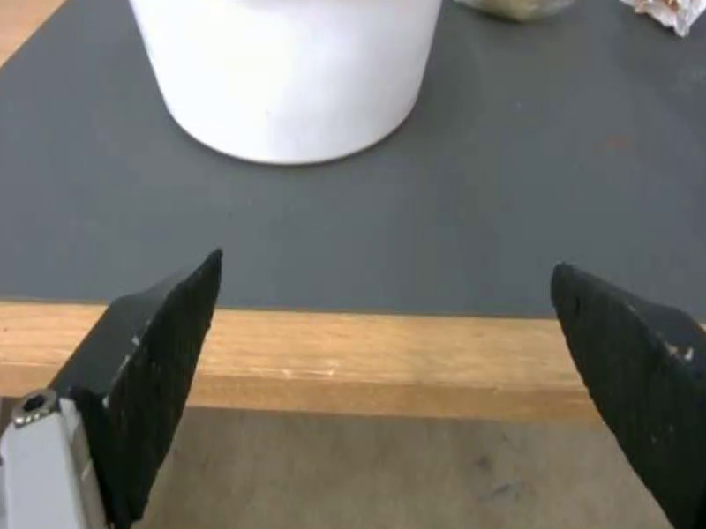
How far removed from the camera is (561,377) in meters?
0.186

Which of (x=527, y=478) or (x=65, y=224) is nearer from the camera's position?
(x=65, y=224)

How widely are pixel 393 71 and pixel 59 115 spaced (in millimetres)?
210

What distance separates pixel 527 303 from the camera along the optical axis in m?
0.210

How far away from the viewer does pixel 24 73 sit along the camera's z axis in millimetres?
295

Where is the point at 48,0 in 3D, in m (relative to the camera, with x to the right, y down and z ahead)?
(-0.261, -0.170, 0.367)

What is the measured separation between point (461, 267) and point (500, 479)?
82.1cm

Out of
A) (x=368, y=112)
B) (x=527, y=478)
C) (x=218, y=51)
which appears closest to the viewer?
(x=218, y=51)

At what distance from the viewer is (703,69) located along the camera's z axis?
0.367 m

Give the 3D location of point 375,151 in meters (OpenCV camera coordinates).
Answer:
(0.014, -0.054, 0.277)

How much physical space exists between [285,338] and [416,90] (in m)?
0.164

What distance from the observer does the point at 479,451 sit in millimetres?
953

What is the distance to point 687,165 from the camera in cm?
28.4

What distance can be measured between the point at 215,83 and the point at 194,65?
0.012m

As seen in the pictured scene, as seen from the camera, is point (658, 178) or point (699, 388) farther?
point (658, 178)

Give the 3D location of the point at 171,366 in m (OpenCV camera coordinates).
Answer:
(-0.042, 0.018, 0.098)

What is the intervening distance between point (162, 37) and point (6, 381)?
137 mm

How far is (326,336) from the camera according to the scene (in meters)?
0.192

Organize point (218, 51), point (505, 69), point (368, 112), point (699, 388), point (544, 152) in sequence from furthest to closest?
1. point (505, 69)
2. point (544, 152)
3. point (368, 112)
4. point (218, 51)
5. point (699, 388)

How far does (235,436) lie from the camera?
0.980 metres

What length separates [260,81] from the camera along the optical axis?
210mm

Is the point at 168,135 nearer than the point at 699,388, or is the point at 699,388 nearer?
the point at 699,388

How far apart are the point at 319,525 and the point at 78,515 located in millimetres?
891
